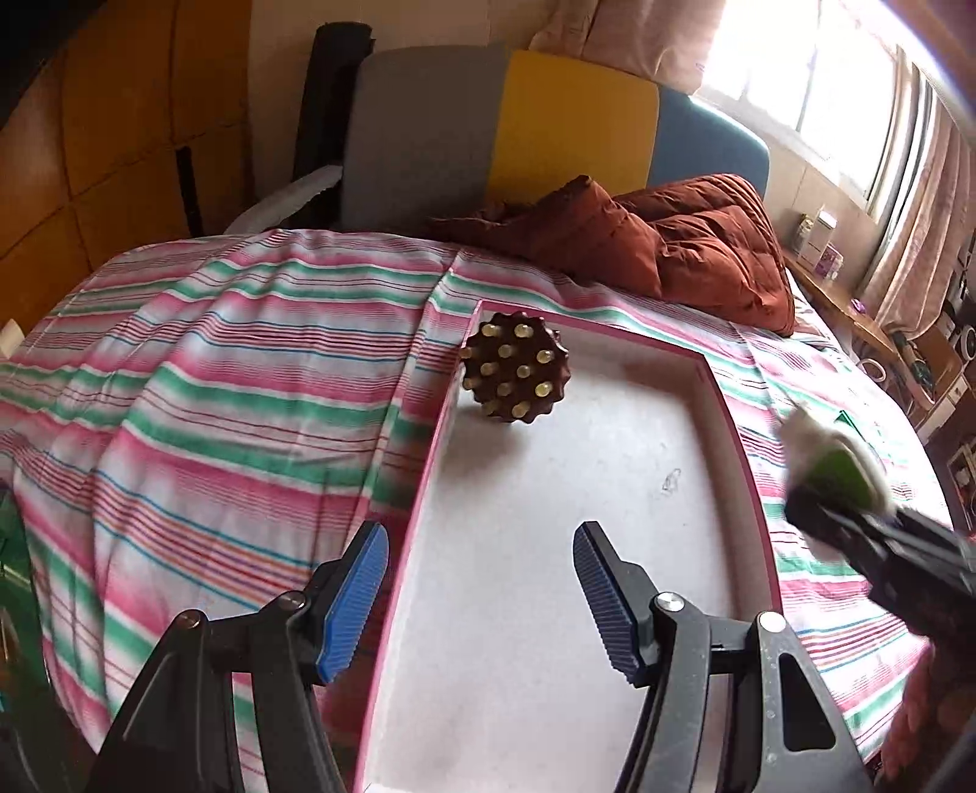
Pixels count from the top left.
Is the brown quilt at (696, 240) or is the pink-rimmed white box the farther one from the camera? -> brown quilt
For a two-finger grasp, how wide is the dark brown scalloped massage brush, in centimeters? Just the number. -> 5.8
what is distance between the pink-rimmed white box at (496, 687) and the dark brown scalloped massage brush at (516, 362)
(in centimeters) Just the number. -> 16.2
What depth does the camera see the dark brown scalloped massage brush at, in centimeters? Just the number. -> 20.2
